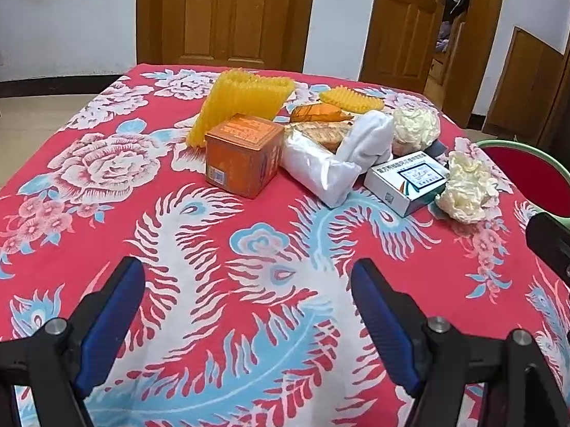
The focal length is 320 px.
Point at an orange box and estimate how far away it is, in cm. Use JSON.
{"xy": [244, 146], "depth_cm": 21.9}
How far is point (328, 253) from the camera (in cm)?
20.0
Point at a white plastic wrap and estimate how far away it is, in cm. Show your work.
Location: (327, 176)
Edge pixels: (305, 186), (325, 149)
Size in the image = √((325 - 305)² + (186 - 149)²) = 42 px
Physical size ≈ 3.3 cm
Distance from the camera = focal length · physical size / size in the image = 320 · 3.3 / 42 = 25.1 cm
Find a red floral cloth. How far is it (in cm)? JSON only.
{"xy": [249, 388], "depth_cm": 12.3}
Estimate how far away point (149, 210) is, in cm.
21.9
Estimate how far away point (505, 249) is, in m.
0.21
